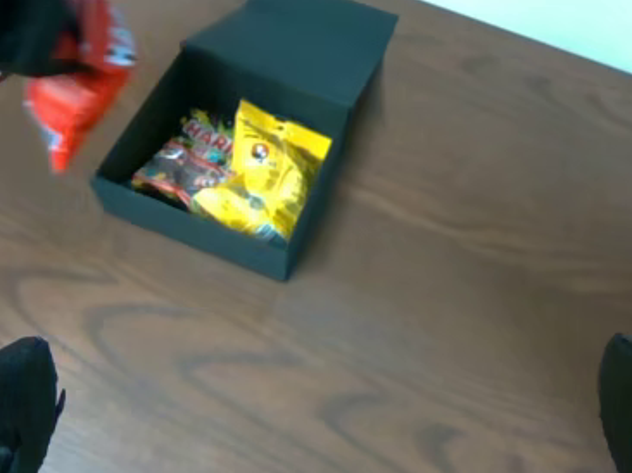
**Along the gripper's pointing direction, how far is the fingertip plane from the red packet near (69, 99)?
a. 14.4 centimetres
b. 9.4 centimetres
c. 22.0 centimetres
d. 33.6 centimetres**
d.

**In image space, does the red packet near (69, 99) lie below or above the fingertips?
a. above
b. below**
a.

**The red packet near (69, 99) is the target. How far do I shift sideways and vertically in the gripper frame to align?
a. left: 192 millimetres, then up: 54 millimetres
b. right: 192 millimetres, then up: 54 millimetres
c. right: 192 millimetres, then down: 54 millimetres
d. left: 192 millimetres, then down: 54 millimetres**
d.

